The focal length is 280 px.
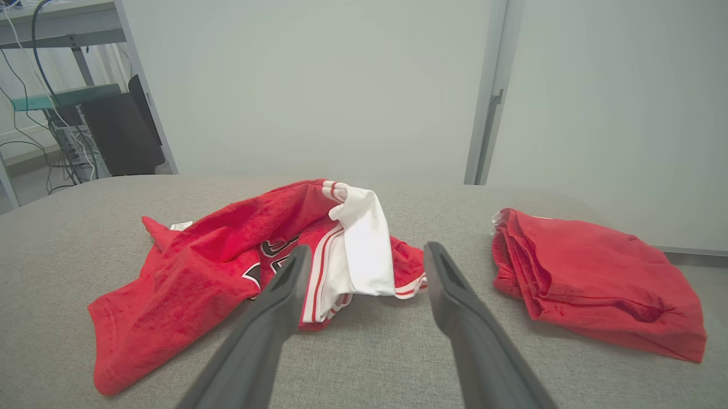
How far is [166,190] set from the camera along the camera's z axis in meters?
0.507

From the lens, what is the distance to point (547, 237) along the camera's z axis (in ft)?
0.910

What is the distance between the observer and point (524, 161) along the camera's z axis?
2.573 feet

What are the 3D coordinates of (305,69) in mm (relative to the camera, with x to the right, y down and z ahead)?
(-153, -428, 749)

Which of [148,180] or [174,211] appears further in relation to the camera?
[148,180]

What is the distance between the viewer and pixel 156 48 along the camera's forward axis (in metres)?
0.778

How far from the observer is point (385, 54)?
2.310 feet

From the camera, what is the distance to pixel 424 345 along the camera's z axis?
0.766ft

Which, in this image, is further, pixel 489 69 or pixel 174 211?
pixel 489 69

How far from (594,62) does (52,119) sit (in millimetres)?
2062

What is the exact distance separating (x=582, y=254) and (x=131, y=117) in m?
2.078

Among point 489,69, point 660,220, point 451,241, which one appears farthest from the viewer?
point 660,220

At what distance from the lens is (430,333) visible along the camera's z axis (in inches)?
9.51

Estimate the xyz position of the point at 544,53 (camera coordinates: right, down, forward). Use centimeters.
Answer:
(43.2, -41.5, 64.8)

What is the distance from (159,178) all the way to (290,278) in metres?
0.661

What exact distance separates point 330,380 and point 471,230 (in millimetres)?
258

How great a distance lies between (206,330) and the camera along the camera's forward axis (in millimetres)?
234

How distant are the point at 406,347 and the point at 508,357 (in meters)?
0.182

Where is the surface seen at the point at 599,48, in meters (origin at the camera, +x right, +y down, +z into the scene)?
(0.553, -0.420, 0.622)

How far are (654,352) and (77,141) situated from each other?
1990 mm

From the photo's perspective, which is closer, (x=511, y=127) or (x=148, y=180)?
(x=148, y=180)

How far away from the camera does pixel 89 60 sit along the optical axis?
1.428 meters

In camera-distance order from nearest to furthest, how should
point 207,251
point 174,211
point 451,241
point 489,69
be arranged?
point 207,251 → point 451,241 → point 174,211 → point 489,69
